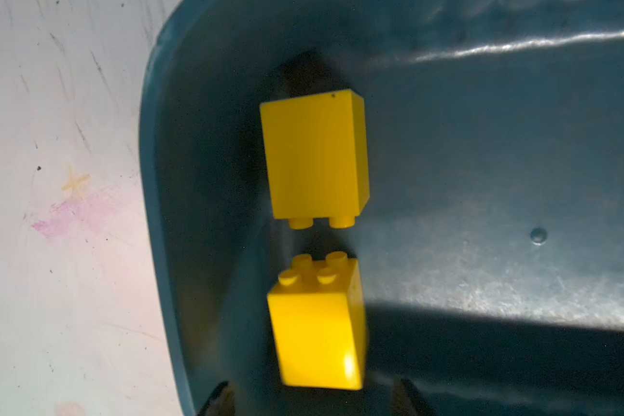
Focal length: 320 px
Query: To get the tool pointing straight at the square yellow brick at pixel (315, 125), which way do I go and by how much? In cm, please.
Result: The horizontal and vertical correction to target the square yellow brick at pixel (315, 125) is 0.2 cm to the right and 6.0 cm up.
